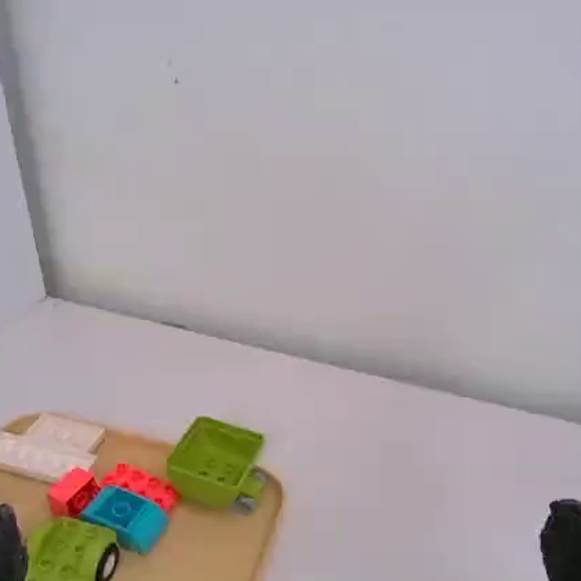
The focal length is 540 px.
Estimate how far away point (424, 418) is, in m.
0.553
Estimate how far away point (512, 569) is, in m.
0.415
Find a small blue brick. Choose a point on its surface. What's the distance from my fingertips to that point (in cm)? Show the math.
Where the fingertips would meet: at (285, 532), depth ≈ 9.5 cm
Small blue brick: at (119, 509), depth ≈ 41.1 cm
Ahead = object depth − fingertip depth = 41.1 − 9.5 = 31.6 cm
Right of the fingertips ≈ -12.5 cm
Down from the fingertips ≈ 9.8 cm
Distance = √(ahead² + right² + down²) = √(31.6² + (-12.5)² + 9.8²) = 35.4 cm
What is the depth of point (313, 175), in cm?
53.8
